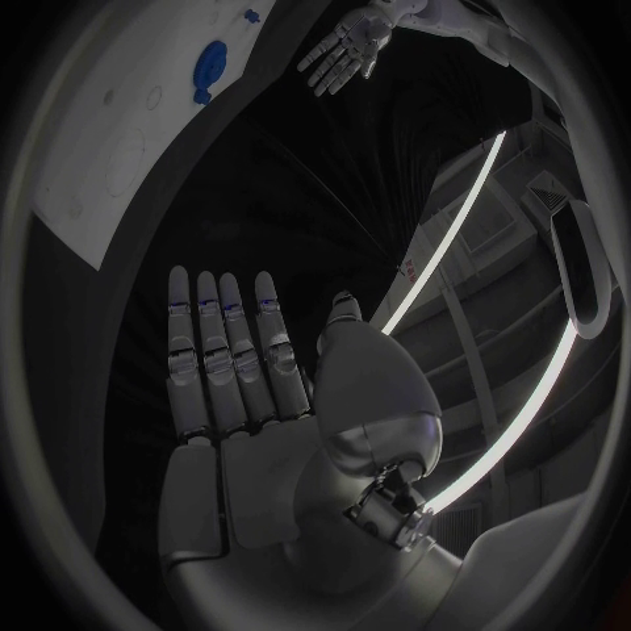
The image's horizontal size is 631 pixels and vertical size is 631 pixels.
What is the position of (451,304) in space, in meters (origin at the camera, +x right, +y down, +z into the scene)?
(1.940, -0.117, 1.990)

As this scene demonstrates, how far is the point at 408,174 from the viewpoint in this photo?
98.2 cm

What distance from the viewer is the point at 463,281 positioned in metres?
1.965

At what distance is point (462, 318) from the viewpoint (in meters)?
1.770

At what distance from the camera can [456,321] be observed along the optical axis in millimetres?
1833

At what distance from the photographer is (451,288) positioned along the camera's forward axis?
2.063 metres

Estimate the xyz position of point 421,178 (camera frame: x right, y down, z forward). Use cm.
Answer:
(87.6, -86.8, 108.5)

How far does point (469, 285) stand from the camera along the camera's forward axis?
6.367 ft

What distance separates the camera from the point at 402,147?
825 mm

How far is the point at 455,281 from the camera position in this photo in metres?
2.058

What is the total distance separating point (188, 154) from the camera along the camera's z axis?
0.780 feet

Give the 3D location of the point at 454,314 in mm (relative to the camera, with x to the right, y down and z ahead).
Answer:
(1907, -1, 1904)
